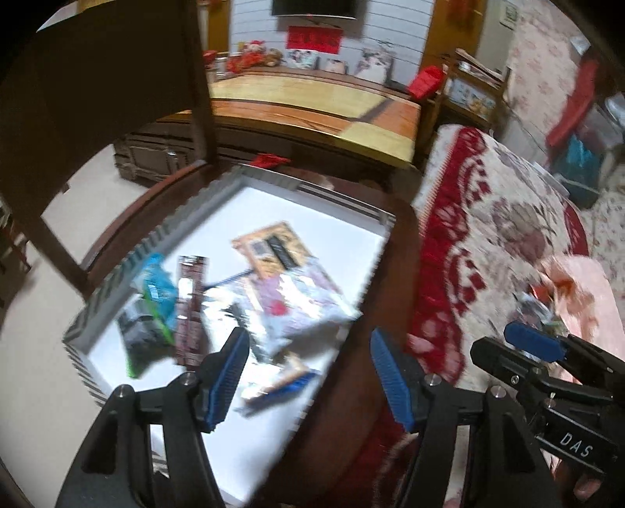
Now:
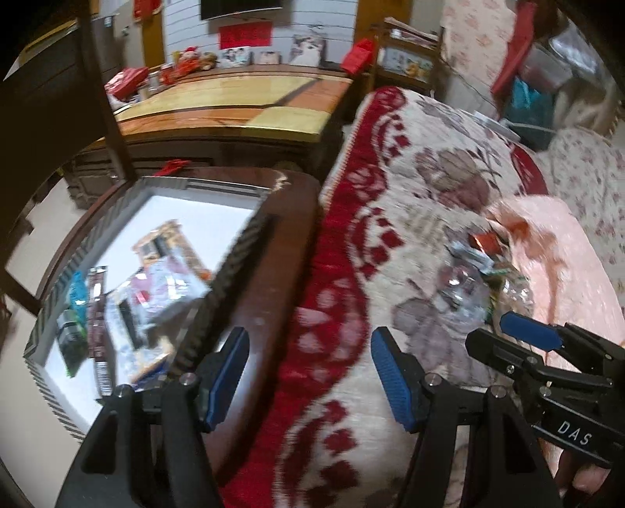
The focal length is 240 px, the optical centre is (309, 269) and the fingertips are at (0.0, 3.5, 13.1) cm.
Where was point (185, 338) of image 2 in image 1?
[336, 359]
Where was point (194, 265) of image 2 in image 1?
[330, 281]
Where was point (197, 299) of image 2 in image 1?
[349, 321]
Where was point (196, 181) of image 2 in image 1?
[310, 185]
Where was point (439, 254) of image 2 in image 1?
[509, 300]
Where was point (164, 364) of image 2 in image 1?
[297, 384]
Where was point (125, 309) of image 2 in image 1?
[235, 314]
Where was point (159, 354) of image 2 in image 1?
[287, 372]
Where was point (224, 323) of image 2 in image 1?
[352, 345]
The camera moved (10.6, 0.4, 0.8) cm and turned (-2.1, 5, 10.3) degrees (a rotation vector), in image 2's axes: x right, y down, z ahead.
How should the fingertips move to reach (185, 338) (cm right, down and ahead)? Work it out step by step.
Match in image 1: (336, 359)
Lens distortion: too large to triangulate
Depth ≈ 15.8 cm
Right of the camera ≈ -9.3 cm
Down from the camera ≈ 5.2 cm
From the fingertips = (right, down, depth) − fingertips = (-9.3, 5.2, 15.8) − (0.0, 3.5, 13.1) = (-9.3, 1.7, 2.7) cm
Between the fingers? no
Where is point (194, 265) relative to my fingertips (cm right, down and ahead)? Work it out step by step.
Match in image 1: (330, 281)
Lens distortion: too large to triangulate
Depth ≈ 21.1 cm
Right of the camera ≈ -11.0 cm
Down from the camera ≈ -0.4 cm
From the fingertips = (right, down, depth) − fingertips = (-11.0, -0.4, 21.1) − (0.0, 3.5, 13.1) = (-11.0, -3.9, 8.0) cm
Between the fingers? no
